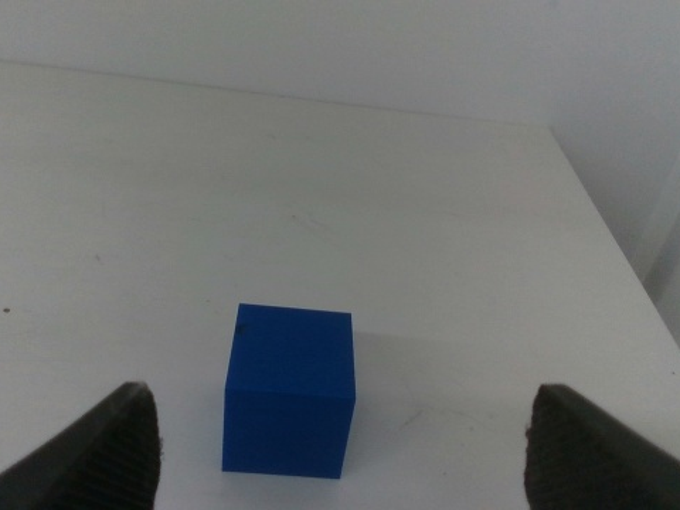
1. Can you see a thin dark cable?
no
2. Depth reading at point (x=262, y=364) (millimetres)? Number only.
246
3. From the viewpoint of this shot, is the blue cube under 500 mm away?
yes
